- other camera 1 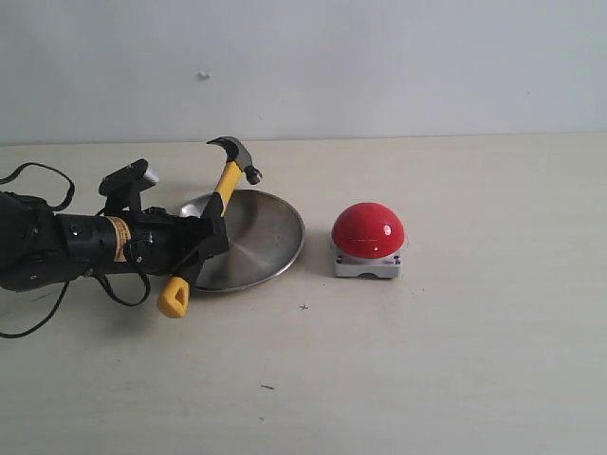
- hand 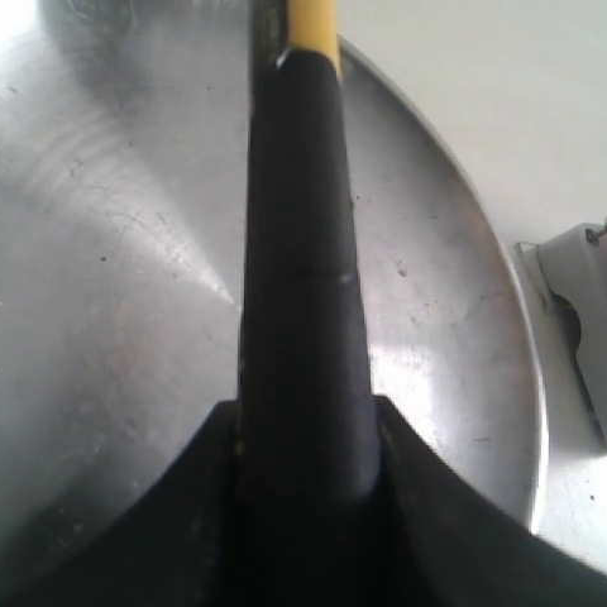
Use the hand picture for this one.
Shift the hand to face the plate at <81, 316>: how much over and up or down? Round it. That's 2 inches left and 1 inch up.
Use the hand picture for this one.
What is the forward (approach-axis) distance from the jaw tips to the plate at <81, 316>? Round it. Something like 1 inch.
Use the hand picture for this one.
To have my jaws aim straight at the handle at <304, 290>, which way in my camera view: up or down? The answer is up.
